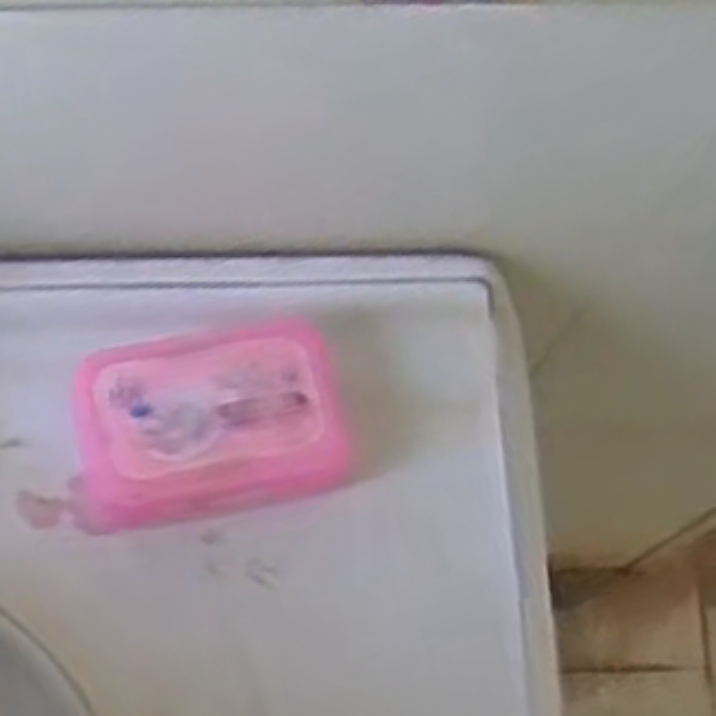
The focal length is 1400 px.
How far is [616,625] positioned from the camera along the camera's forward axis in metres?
1.337

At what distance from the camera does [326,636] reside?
22.93 inches

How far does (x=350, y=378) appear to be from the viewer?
628mm

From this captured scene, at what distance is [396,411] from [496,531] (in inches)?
2.67

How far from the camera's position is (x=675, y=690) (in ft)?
4.367

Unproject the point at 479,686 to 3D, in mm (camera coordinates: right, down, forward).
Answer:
(50, 136, 583)

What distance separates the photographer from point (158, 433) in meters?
0.564

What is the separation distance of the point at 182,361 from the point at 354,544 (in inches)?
4.24

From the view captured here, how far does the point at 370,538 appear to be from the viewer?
1.968ft

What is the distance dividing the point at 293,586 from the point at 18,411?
143mm

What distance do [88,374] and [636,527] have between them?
2.317ft

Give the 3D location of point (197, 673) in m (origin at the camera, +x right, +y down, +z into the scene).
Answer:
(-0.066, 0.130, 0.570)

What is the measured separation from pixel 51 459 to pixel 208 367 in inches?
3.40

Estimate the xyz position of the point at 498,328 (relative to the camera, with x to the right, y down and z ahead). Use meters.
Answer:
(0.061, -0.012, 0.644)

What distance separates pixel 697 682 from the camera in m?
1.336

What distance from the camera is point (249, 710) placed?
56.7 cm

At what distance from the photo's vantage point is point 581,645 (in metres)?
1.328
